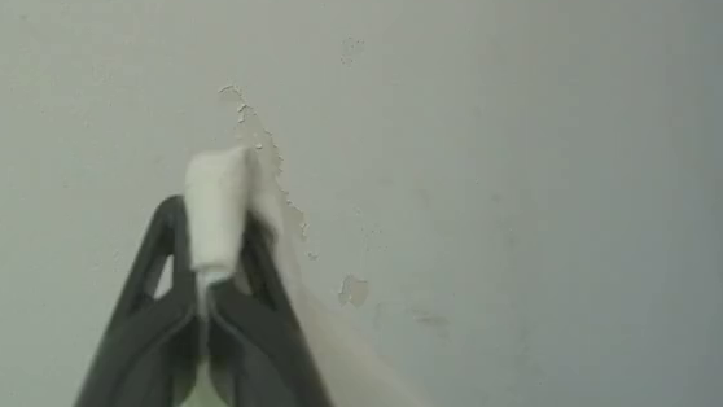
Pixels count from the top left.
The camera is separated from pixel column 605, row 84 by 0.425 meters.
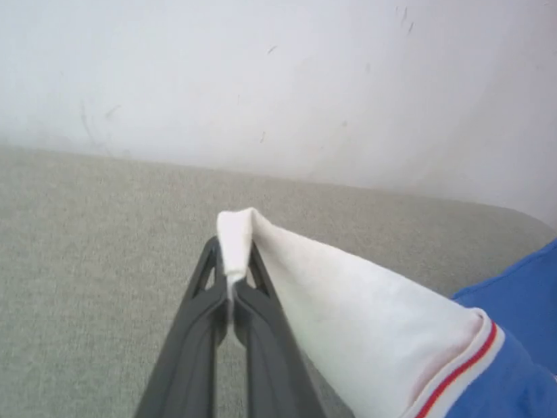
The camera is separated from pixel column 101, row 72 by 0.410 meters.
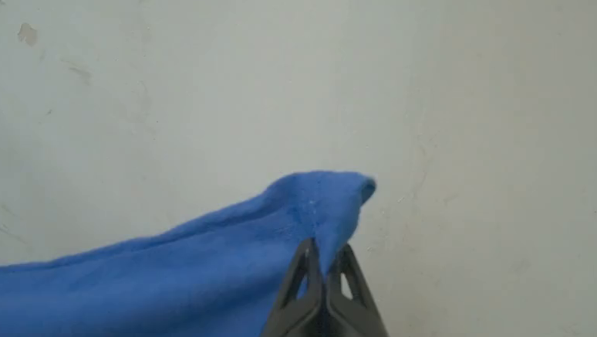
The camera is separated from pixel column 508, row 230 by 0.339 meters.
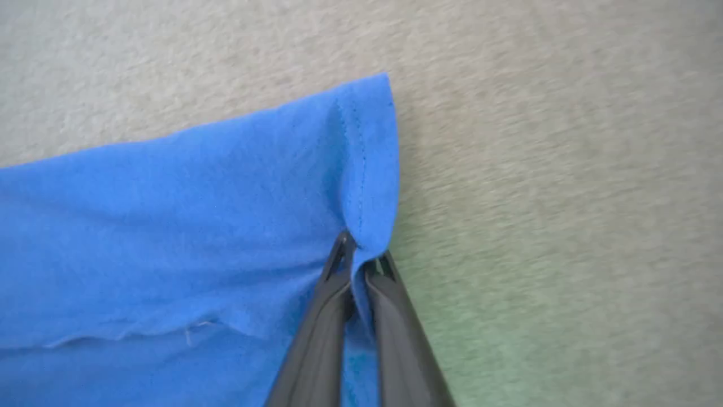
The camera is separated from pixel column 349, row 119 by 0.097 meters.
